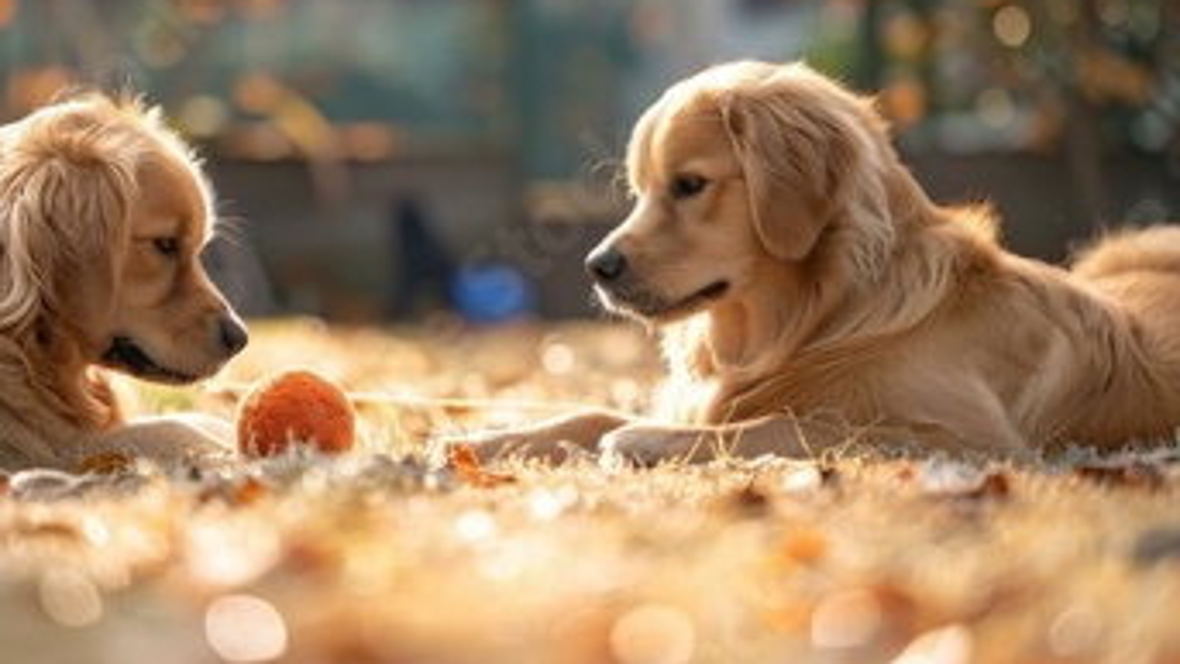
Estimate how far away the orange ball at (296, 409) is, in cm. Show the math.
Edges: (236, 420), (356, 420)
True size ≈ 25.3 cm
Apparent size = 356 − 236 = 120 px
Focal length ≈ 2760 px
Distance = focal length × true size / apparent size = 2760 × 25.3 / 120 = 581.9 cm
